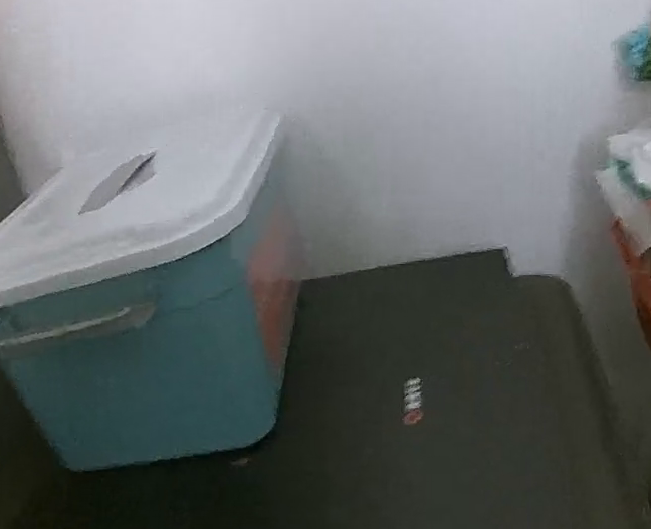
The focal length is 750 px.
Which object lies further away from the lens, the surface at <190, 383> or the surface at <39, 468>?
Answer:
The surface at <39, 468>
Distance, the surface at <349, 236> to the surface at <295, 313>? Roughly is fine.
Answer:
Approximately 6 in
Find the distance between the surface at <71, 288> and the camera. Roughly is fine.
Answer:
Approximately 16 in
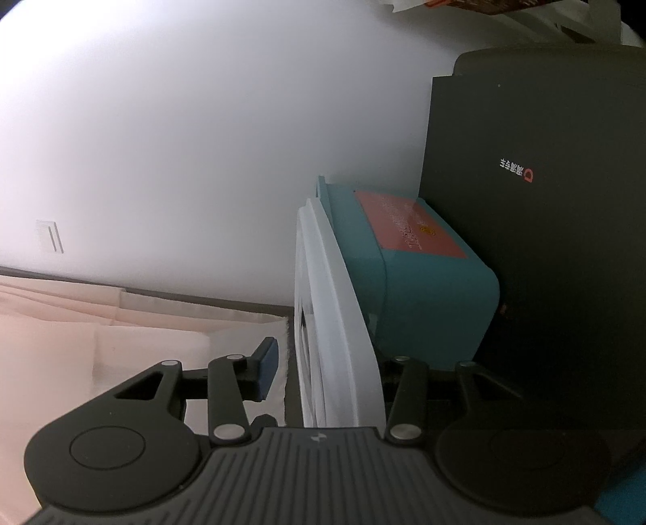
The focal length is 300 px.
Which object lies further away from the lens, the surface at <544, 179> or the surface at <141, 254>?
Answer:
The surface at <141, 254>
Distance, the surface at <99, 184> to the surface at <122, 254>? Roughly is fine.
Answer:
Approximately 6 in
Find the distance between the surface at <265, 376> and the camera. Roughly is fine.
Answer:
Approximately 4 in
